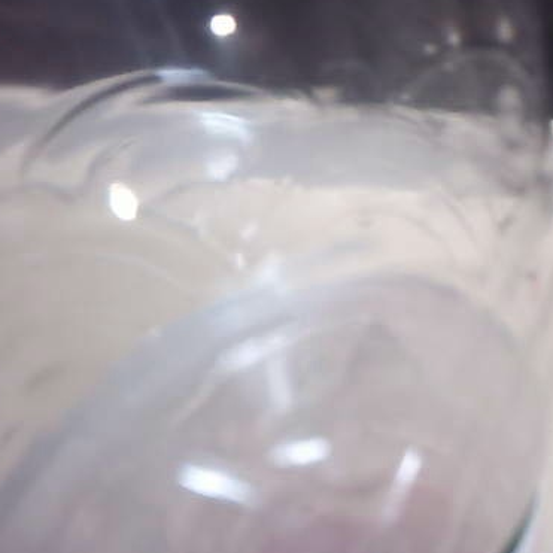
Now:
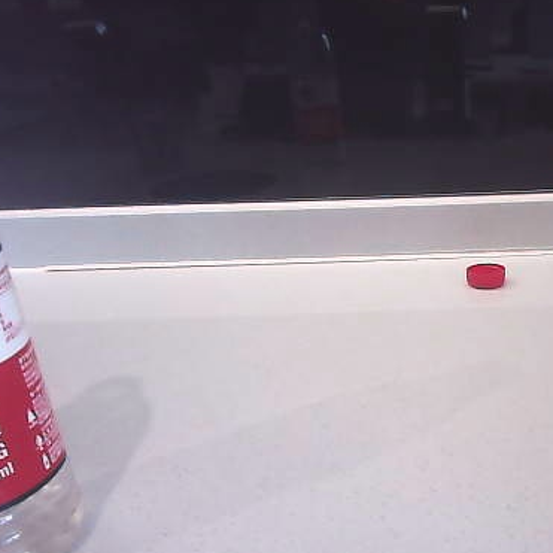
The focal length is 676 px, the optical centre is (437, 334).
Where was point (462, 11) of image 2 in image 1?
out of view
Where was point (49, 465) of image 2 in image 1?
out of view
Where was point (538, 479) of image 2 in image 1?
out of view
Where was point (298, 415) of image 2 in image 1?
out of view
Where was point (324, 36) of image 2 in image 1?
out of view
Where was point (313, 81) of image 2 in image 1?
out of view
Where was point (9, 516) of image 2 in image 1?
out of view
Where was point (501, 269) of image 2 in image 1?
out of view
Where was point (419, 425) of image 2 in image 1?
out of view
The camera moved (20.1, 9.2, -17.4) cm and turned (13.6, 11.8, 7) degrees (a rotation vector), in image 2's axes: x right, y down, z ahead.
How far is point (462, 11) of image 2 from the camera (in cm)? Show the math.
Same point in image 1: out of view, so can't triangulate
Estimated depth ~ 56.2 cm
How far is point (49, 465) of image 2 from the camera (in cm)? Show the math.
Same point in image 1: out of view, so can't triangulate
Estimated depth ~ 26.6 cm
